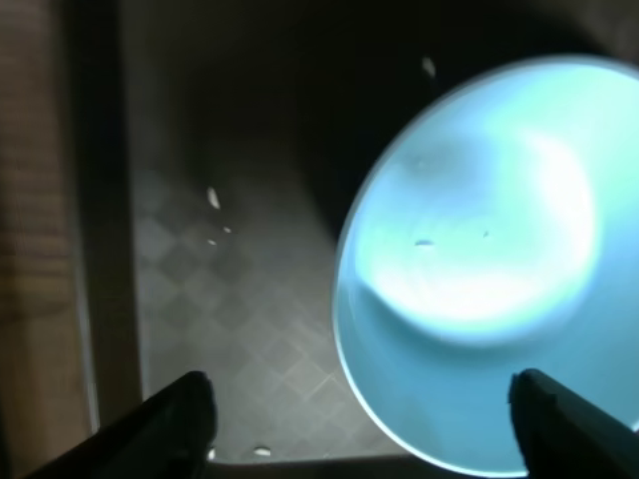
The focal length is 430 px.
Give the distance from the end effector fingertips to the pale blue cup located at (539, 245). 10.6 centimeters
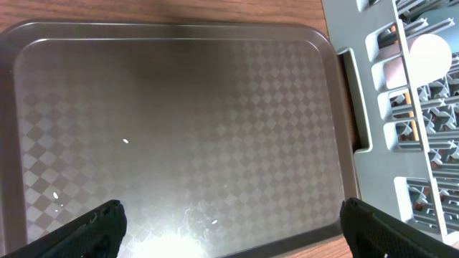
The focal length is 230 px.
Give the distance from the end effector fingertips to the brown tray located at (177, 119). 19.9 centimeters
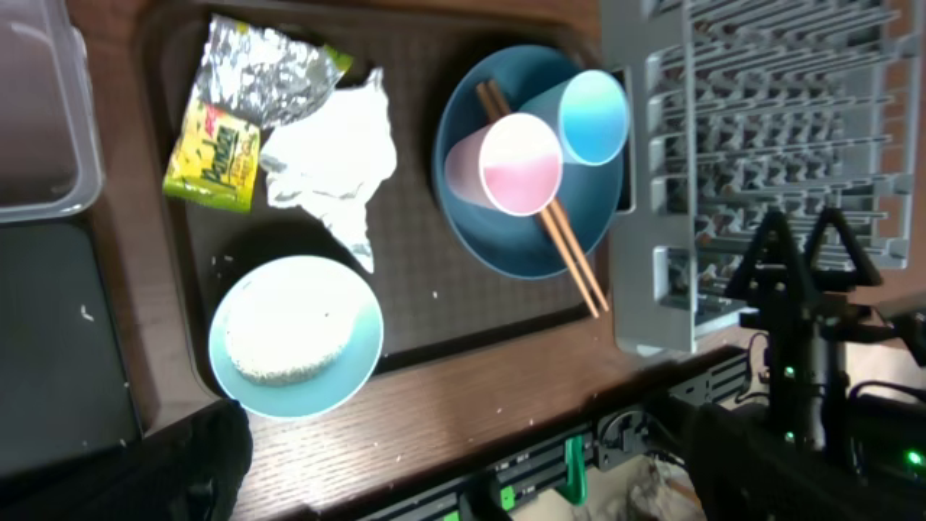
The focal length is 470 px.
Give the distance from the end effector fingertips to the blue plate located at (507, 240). 36.9 centimeters
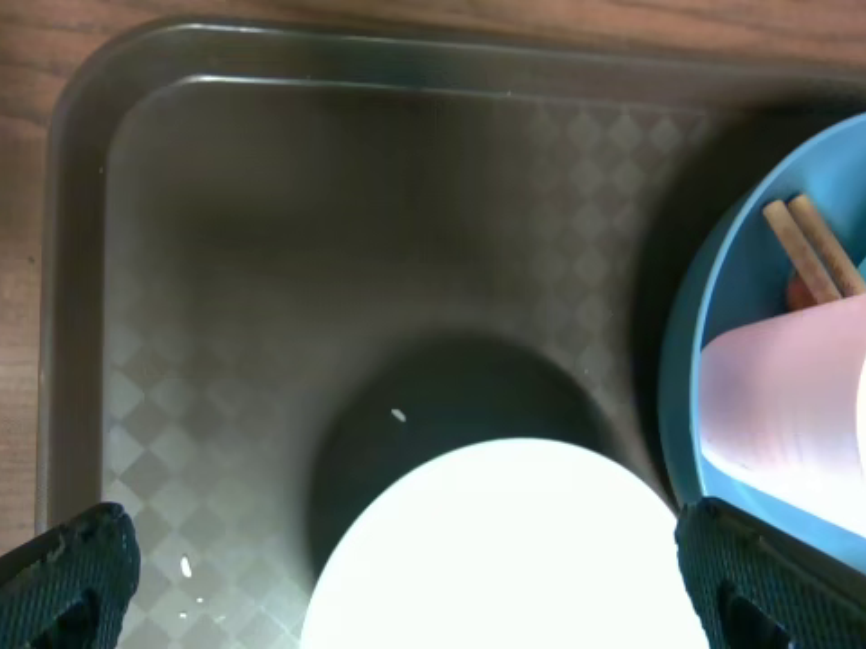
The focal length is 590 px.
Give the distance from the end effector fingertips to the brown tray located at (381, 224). 13.4 centimeters
